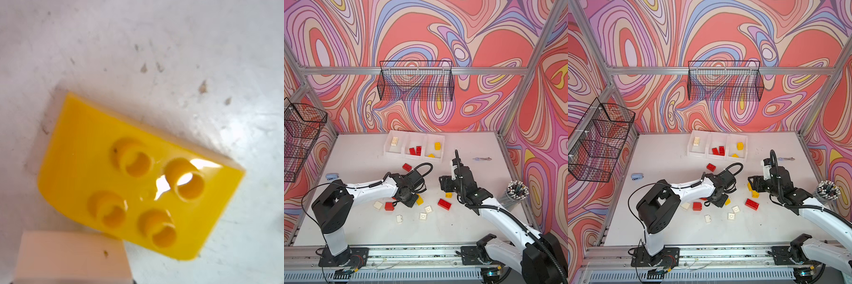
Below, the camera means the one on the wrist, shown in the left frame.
How far away does the point at (126, 192) sit from the point where this was shot?

8.2 centimetres

How far away does the yellow brick at pixel (131, 179) sit from the point where this was shot?

8.0 centimetres

Estimate depth: the point at (166, 173).

8.4 centimetres

distance camera the point at (125, 271)

8.1 centimetres

The yellow brick at pixel (131, 179) and the point at (104, 105): distance?

2.6 centimetres

What depth would a depth sensor at the camera report for the point at (104, 105)?

9.3 centimetres

distance camera the point at (80, 151)

8.2 centimetres

Estimate the true distance between the point at (166, 173) and the point at (126, 192).

1.2 centimetres

